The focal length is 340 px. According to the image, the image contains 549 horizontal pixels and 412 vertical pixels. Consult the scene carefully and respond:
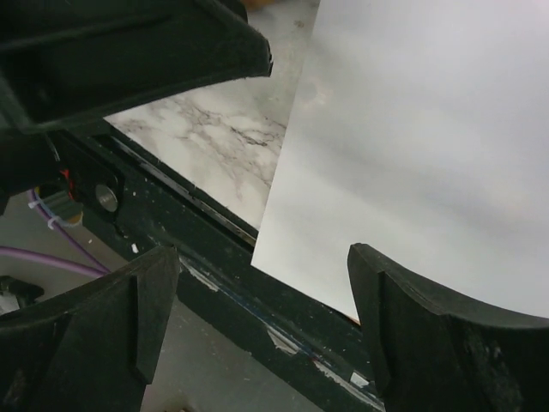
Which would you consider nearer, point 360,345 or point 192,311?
point 360,345

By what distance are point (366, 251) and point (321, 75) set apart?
0.122m

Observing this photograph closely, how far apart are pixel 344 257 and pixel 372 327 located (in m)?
0.141

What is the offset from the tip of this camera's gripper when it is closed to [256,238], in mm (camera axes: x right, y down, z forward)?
(-11, 6, 137)

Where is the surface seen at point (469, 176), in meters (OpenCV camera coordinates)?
(0.110, -0.018, 0.190)

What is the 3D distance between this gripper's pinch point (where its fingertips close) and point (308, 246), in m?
0.119

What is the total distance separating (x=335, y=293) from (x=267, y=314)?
0.086 m

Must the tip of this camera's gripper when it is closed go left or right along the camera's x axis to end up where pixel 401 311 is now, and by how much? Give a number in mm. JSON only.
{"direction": "right", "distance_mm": 39}

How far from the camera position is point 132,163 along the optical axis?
1.044 ft

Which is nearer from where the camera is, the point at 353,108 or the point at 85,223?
the point at 353,108

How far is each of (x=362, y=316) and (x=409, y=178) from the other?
0.110m

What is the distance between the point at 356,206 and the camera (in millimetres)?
230

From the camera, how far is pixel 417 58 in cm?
17.6

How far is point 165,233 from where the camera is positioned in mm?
335

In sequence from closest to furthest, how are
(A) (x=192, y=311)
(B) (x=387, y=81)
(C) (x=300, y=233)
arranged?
(B) (x=387, y=81)
(C) (x=300, y=233)
(A) (x=192, y=311)

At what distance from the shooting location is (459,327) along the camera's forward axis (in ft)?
0.198

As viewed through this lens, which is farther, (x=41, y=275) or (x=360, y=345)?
(x=41, y=275)

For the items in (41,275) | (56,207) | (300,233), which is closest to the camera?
(300,233)

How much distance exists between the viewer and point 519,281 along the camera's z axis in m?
0.204

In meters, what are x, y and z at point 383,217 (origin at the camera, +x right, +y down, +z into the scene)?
(0.071, 0.006, 0.225)

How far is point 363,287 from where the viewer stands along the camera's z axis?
4.94 inches

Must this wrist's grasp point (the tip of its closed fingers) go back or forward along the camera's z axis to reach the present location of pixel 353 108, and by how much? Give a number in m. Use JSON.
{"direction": "forward", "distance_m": 0.053}

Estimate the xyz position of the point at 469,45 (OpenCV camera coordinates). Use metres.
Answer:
(0.095, -0.080, 0.164)

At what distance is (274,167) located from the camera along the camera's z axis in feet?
0.806

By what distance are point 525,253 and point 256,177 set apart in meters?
0.179

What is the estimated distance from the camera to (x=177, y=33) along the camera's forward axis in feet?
0.355
